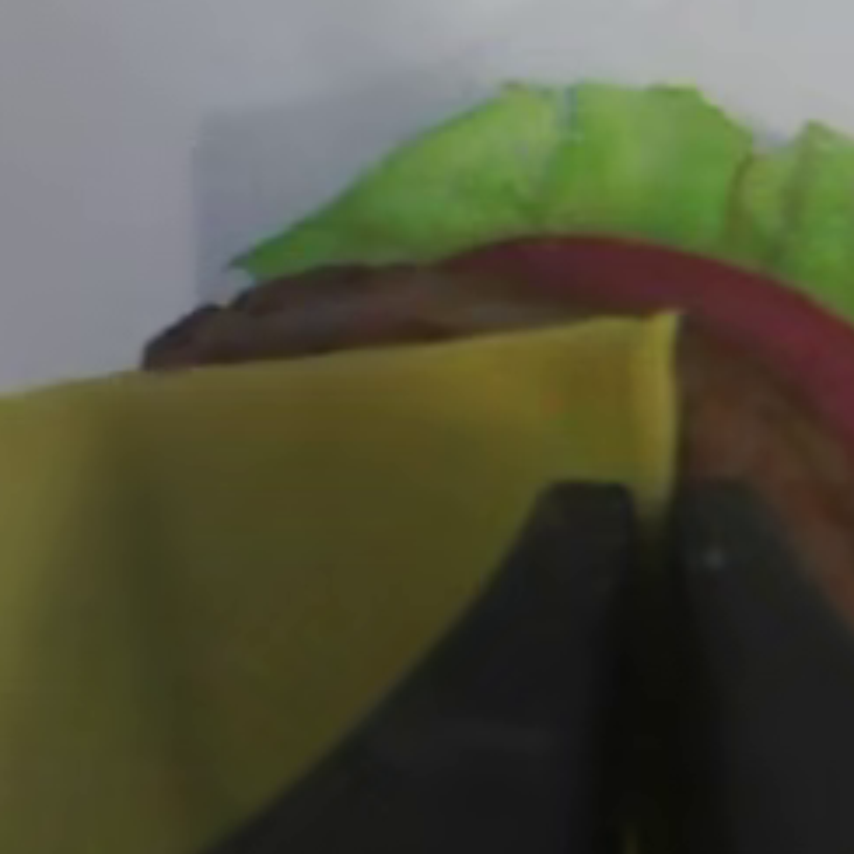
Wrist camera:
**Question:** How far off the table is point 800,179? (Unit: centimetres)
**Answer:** Its height is 2.2cm.

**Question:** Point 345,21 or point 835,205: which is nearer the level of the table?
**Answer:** It's point 345,21.

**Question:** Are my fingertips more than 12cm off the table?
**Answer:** no

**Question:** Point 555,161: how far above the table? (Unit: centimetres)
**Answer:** It's 2.4cm up.

